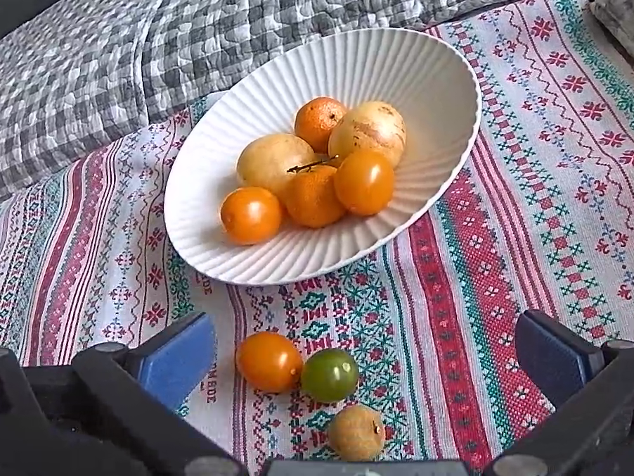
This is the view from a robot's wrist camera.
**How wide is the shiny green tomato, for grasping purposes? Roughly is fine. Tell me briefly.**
About 3cm, judging by the image.

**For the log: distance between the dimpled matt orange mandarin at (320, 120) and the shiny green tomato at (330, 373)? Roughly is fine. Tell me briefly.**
About 16cm.

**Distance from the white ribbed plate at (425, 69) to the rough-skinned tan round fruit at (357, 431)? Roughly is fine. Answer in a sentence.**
I'd say 22cm.

